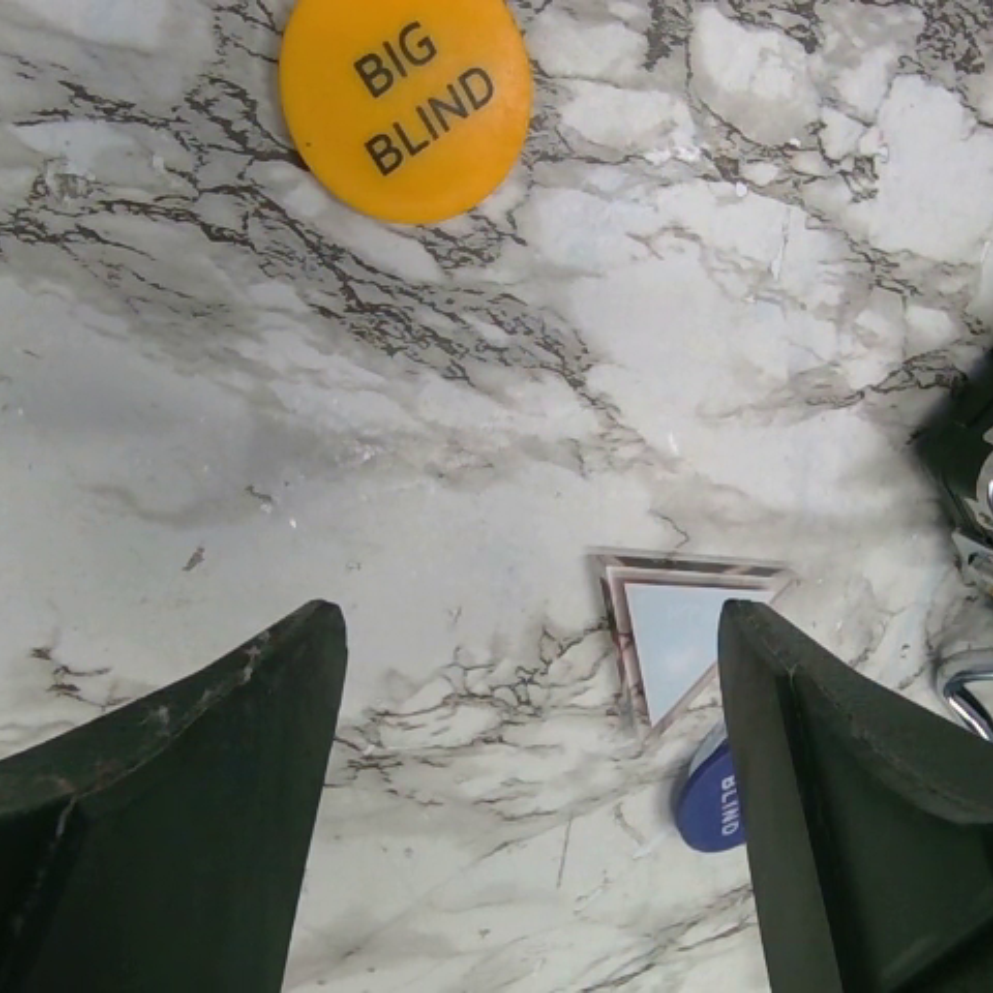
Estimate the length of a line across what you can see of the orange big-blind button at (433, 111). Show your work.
Real size ≈ 4.7 cm
Edge pixels: (284, 111), (528, 111)
Apparent size = 528 - 284 = 244 px
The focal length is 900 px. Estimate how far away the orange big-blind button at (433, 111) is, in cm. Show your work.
Distance from the camera = focal length * real size / apparent size = 900 * 4.7 / 244 = 17.3 cm
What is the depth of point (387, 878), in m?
0.26
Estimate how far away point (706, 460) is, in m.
0.24
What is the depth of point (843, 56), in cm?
21.0
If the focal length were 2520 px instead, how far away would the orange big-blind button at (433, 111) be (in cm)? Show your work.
Distance from the camera = focal length * real size / apparent size = 2520 * 4.7 / 244 = 48.5 cm
